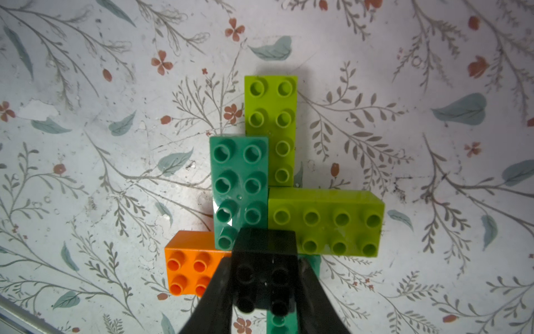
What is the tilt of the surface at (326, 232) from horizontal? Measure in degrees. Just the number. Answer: 3
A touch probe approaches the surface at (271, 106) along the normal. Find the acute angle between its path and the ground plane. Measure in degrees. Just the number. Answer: 88
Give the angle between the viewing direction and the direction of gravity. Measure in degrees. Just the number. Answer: 14
